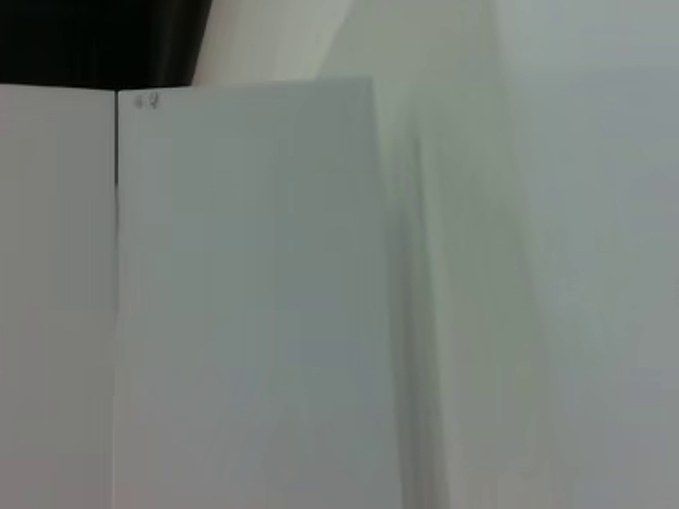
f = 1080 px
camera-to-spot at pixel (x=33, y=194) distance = 116 cm
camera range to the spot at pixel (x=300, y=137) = 120 cm
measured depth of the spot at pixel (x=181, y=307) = 114 cm
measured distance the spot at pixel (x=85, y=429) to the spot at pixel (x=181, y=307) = 15 cm
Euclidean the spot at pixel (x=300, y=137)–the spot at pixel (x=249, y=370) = 26 cm
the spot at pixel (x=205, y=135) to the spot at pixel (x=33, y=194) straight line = 19 cm
